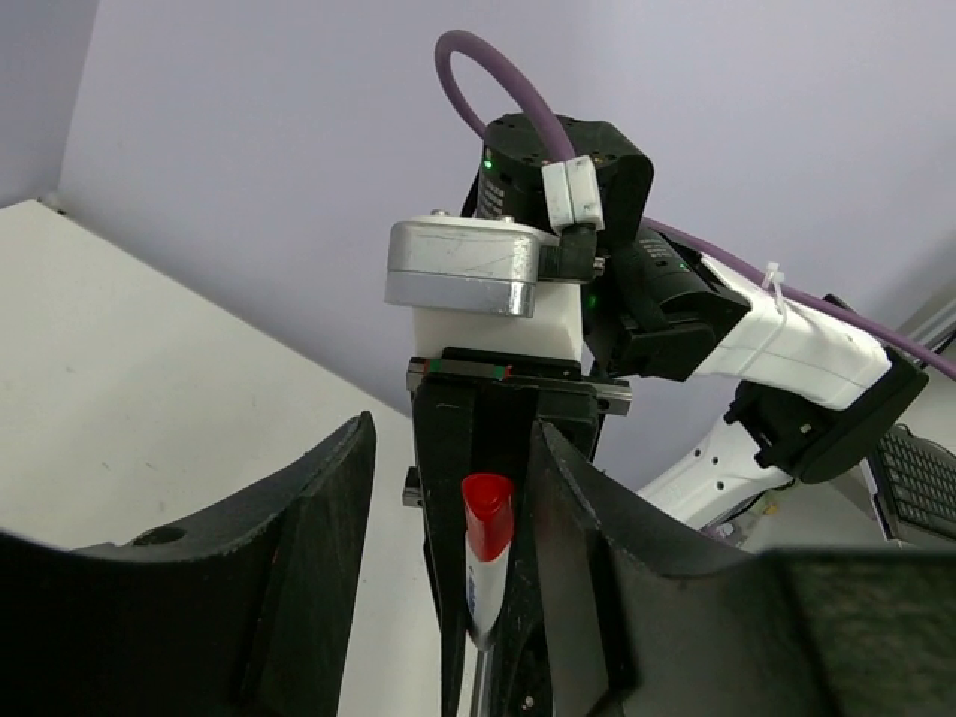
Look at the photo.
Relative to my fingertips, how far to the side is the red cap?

right by 9 mm

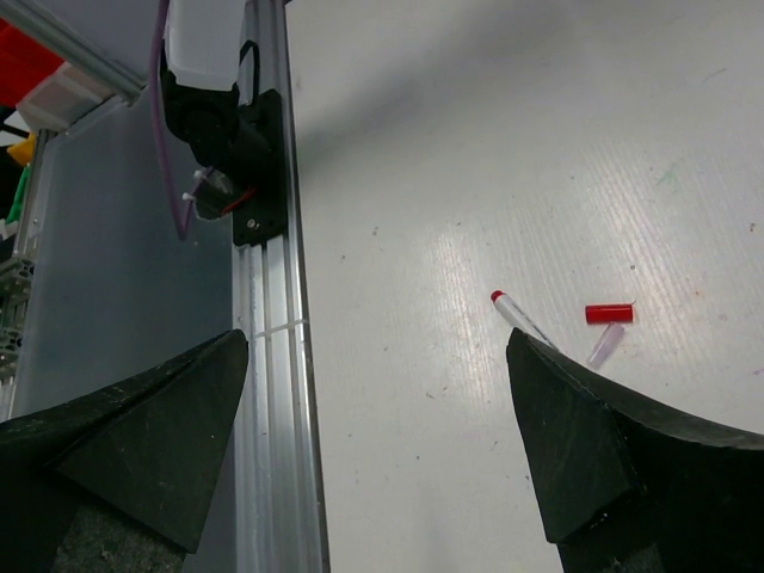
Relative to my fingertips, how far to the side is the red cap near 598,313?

right by 152 mm

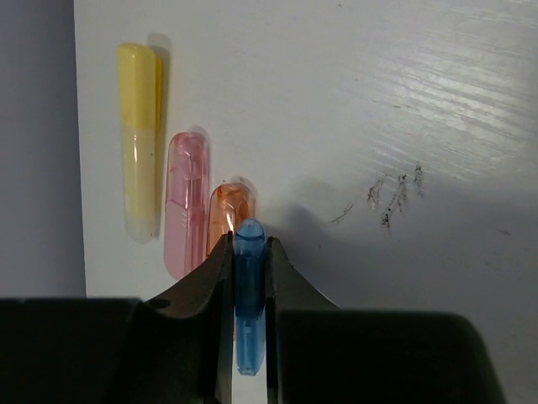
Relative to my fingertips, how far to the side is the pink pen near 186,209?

left by 38 mm

